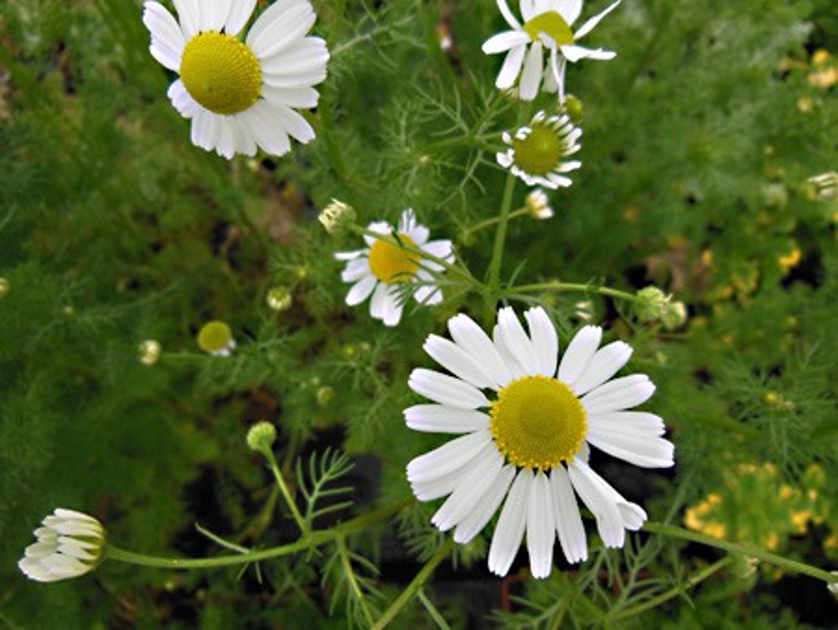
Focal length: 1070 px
Please work out how wide the small daisy bloom located at (531, 437) is. Report lengths in inches. -> 0.9 inches
Tell me the distance between the flower stem located at (261, 554) and the white petal located at (540, 526). Report lengths in inches. -> 0.9 inches
depth from camera for the drooping petal located at (511, 524)
Report lengths in inches. -> 3.5 inches
